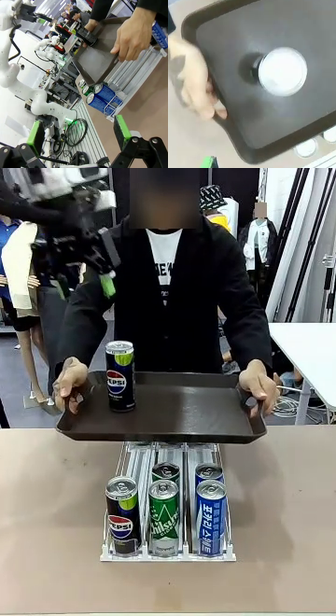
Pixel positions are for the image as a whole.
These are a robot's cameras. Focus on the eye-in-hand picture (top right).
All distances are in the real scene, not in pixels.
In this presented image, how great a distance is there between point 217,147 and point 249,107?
0.243 m

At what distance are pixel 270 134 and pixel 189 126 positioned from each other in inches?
10.53

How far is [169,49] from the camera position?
330mm

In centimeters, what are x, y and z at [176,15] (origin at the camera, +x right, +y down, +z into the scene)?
(-21.3, -18.8, 56.7)

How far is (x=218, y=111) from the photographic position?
380mm

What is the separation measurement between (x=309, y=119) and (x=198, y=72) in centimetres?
24.0

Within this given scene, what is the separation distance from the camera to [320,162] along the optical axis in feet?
2.544

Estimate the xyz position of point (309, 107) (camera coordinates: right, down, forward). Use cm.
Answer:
(11.3, 4.6, 42.6)

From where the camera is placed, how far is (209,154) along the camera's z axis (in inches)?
23.56

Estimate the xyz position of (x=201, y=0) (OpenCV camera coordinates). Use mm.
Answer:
(-143, -228, 567)

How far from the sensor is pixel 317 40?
1.357 ft

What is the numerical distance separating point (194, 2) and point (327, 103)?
430 mm

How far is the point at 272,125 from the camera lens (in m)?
0.425

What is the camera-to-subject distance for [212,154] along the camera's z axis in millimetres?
599

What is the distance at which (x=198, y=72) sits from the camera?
326 millimetres

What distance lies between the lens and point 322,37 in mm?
414

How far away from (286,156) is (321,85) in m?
0.287
